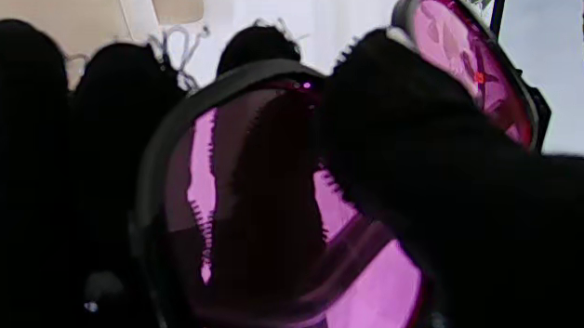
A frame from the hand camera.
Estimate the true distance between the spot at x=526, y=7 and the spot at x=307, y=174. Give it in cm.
Somewhere around 123.3 centimeters.
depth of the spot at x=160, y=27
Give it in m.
The camera is 0.477 meters from the spot at x=160, y=27.
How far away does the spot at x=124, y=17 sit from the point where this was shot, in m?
That's 0.440 meters.
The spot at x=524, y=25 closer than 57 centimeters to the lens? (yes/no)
No.
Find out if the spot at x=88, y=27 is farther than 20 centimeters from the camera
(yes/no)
Yes.
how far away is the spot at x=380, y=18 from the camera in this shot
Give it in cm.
Close to 80.3 centimeters.
